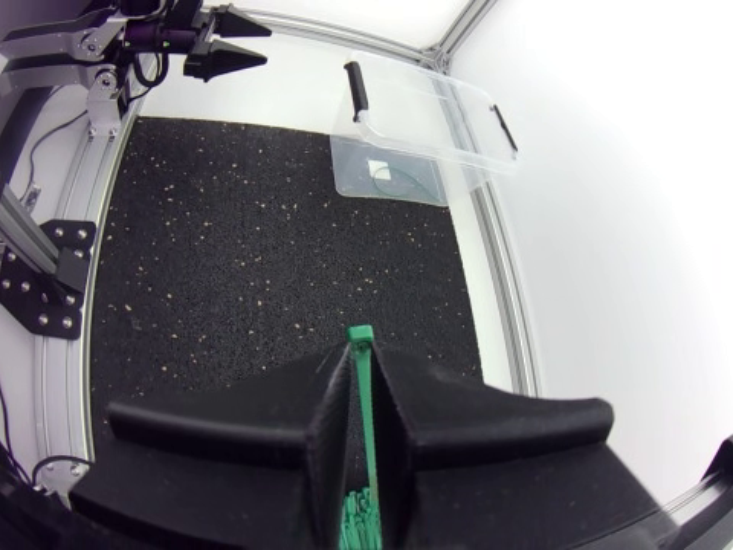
distance camera point (591, 396)
Answer in cm. Roughly is fine.
Answer: 47 centimeters
If I'm looking through this camera, how far away is point (492, 341)? Answer in cm. Roughly is fine.
Answer: 60 centimeters
I'd like to know the distance between point (492, 341) and point (148, 222). Answer in cm. Roughly is fine.
Answer: 60 centimeters
Which one's nearer, point (530, 341) or point (148, 222)?
Answer: Point (148, 222)
Which is at a greater distance from the camera, point (636, 338) or point (454, 309)?
Answer: Point (454, 309)
Checking: how far is point (327, 234) from my camera right now? Answer in cm. Roughly is fine.
Answer: 52 centimeters
